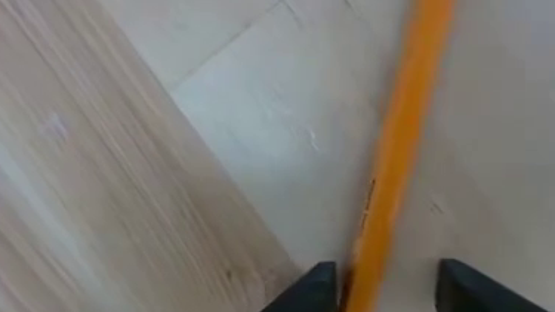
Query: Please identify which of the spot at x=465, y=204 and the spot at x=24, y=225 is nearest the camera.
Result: The spot at x=465, y=204
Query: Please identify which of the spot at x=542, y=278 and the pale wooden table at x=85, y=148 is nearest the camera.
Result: The spot at x=542, y=278
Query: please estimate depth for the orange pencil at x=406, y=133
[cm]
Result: 10.1 cm
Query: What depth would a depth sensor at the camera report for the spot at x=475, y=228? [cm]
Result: 10.2 cm
